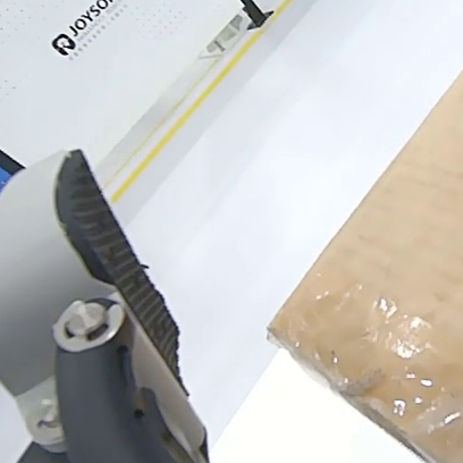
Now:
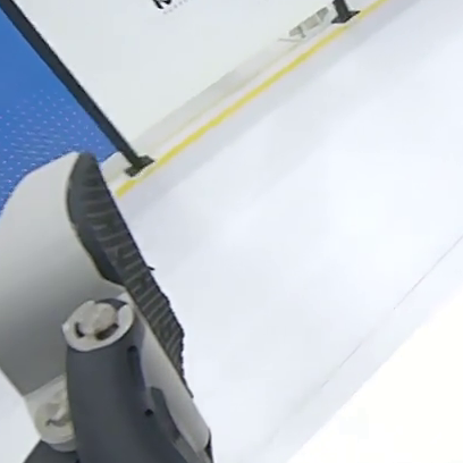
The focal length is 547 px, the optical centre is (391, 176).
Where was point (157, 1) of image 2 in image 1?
[60, 48]
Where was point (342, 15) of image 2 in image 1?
[256, 19]
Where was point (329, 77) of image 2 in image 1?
[255, 85]
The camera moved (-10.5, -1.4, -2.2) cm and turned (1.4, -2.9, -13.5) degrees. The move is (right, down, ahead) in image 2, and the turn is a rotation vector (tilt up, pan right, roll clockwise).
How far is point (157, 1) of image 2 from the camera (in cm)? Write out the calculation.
Match in image 1: (60, 48)
Lens distortion: too large to triangulate
Estimated depth: about 254.3 cm
